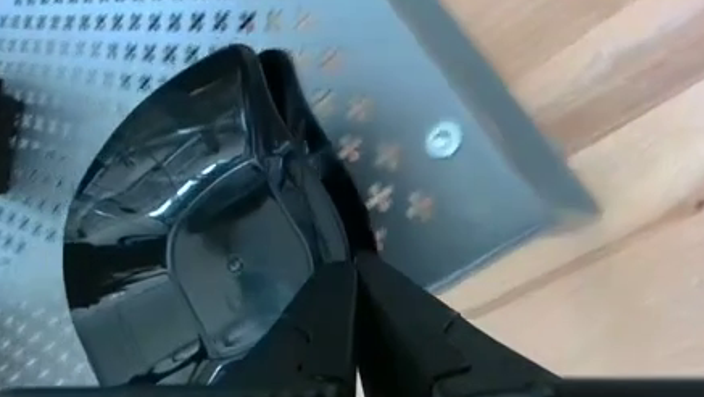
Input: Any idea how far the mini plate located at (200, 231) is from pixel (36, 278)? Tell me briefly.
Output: About 0.132 metres.
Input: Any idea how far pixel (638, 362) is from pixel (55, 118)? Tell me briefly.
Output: About 0.275 metres.
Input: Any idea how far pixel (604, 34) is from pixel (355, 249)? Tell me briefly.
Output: About 0.196 metres.
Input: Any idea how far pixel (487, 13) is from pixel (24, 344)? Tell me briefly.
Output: About 0.279 metres.
